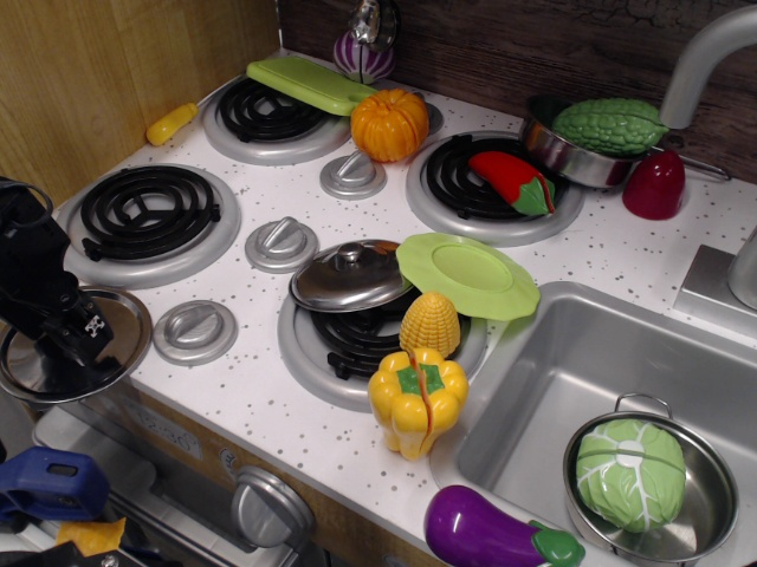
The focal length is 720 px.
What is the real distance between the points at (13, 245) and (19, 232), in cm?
0.8
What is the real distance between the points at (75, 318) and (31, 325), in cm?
7.4
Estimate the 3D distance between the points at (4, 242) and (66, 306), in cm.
4.6
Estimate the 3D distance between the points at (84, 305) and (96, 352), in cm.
5.5
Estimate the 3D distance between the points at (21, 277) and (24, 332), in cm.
7.4
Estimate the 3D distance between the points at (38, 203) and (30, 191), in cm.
0.9
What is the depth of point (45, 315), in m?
0.467
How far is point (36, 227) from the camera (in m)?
0.395
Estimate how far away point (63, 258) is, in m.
0.410
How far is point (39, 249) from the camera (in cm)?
40.1
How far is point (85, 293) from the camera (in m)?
0.409
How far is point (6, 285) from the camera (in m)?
0.389
